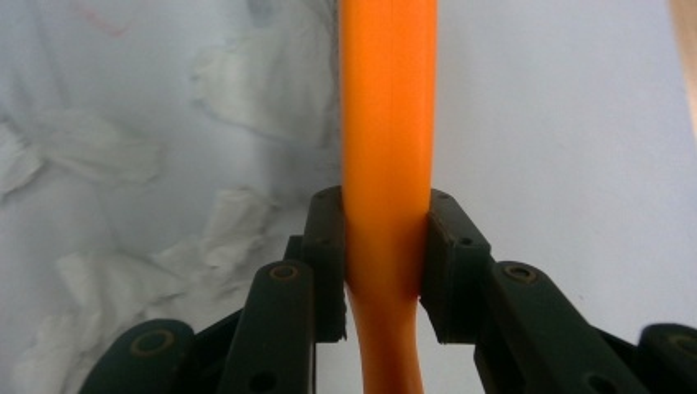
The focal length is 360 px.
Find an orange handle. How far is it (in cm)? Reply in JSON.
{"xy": [388, 28], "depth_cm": 7.8}
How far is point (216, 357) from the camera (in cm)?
6.5
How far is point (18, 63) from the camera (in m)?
0.128
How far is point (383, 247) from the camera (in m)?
0.089
